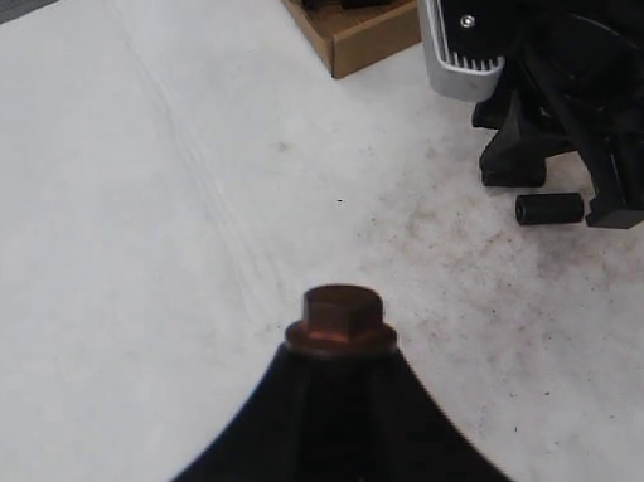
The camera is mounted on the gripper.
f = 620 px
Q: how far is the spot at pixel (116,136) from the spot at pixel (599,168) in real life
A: roughly 289mm
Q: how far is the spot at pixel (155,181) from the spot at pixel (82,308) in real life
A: roughly 87mm
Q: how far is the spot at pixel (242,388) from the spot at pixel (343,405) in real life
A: roughly 239mm
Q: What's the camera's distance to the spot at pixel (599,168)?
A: roughly 250mm
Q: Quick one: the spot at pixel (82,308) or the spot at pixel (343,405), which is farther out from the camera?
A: the spot at pixel (82,308)
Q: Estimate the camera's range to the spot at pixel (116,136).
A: roughly 401mm
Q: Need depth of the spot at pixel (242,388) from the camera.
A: roughly 334mm
